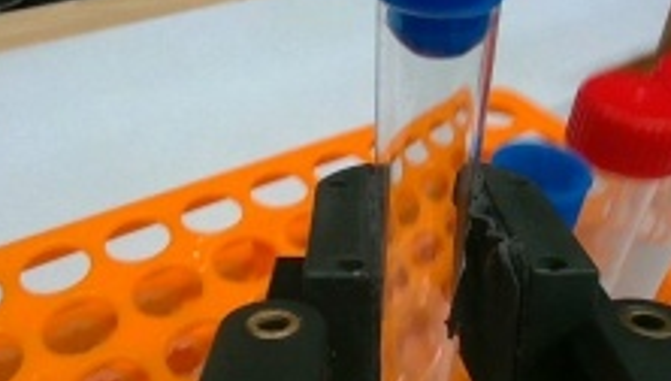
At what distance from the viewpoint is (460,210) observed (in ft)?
0.26

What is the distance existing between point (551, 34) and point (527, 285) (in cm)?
37.1

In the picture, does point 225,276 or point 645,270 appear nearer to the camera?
point 645,270

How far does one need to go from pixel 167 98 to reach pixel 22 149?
2.85 inches

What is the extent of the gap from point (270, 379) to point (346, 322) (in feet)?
0.05

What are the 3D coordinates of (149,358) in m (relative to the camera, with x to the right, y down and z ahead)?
(-0.044, 0.040, 0.156)

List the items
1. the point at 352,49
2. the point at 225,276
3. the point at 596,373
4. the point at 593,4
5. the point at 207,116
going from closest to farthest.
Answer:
the point at 596,373, the point at 225,276, the point at 207,116, the point at 352,49, the point at 593,4

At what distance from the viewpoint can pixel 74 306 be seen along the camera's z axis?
0.17 m

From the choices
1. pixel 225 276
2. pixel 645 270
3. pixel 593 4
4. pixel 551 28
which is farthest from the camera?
pixel 593 4

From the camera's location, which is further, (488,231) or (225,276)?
(225,276)

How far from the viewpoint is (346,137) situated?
228 millimetres

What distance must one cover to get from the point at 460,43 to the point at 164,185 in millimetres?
230

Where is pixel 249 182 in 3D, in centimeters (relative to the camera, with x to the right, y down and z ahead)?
(-2.7, -0.2, 20.7)

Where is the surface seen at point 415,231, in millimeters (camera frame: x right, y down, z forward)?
(10, 5, 81)

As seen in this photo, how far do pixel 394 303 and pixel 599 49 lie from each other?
35.9 centimetres

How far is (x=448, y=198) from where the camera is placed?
0.08 metres

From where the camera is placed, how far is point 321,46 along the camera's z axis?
1.267 ft

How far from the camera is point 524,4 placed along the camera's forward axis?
443 millimetres

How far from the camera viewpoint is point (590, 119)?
0.11 metres

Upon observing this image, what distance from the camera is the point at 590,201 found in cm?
11.5

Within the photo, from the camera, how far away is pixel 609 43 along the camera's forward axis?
1.318 feet

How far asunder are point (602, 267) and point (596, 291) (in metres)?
0.06

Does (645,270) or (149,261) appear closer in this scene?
(645,270)
